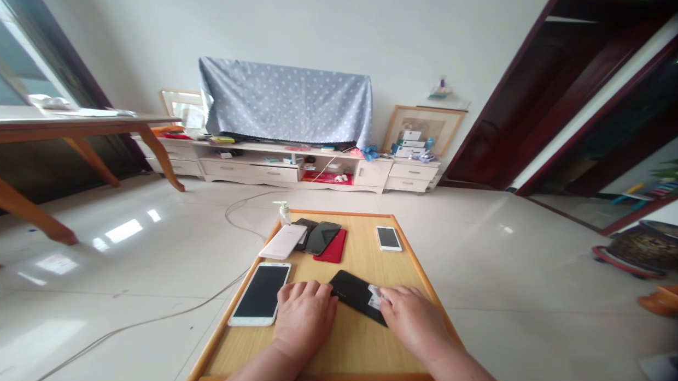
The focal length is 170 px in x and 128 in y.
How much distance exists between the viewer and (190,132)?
1867mm

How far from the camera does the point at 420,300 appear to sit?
0.940 feet

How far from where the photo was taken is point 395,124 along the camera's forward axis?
188.7cm

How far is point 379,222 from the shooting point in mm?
641

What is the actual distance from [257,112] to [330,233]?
1649 mm

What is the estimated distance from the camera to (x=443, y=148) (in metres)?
2.02

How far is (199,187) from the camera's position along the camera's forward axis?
2.03 meters

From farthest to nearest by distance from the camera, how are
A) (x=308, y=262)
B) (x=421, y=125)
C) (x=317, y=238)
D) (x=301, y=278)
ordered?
1. (x=421, y=125)
2. (x=317, y=238)
3. (x=308, y=262)
4. (x=301, y=278)

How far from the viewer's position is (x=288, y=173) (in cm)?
175.7

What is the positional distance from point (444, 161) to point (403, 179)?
745mm

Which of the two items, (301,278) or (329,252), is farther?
(329,252)

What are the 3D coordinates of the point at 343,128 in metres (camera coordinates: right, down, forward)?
(0.044, -0.756, 1.639)

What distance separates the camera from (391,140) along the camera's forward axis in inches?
76.43

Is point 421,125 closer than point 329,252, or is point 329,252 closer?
point 329,252

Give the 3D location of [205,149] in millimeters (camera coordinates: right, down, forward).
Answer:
(-1317, -533, 1793)

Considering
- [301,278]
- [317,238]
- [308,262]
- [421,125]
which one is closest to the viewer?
[301,278]

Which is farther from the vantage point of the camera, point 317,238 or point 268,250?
point 317,238

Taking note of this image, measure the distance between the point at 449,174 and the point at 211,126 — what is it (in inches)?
107.80

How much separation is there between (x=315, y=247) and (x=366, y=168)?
53.19 inches

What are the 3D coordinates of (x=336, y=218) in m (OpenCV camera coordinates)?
(-0.009, 0.139, 0.641)

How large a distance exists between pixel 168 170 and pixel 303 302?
2.00 meters

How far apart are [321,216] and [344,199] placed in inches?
54.13

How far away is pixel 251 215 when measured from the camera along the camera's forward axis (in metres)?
1.81
